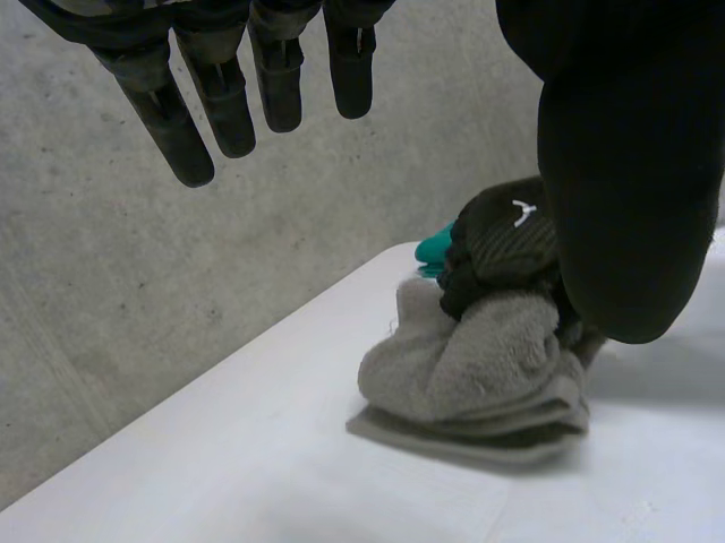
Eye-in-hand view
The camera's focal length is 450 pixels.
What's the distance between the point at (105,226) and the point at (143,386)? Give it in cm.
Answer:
23.7 centimetres
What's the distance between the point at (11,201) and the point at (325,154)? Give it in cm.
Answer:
52.1 centimetres
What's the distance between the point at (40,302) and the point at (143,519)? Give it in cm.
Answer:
32.7 centimetres
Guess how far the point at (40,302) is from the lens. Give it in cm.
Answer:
56.9 centimetres
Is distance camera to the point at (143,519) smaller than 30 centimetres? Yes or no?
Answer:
no
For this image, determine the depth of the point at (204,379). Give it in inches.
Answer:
26.7 inches
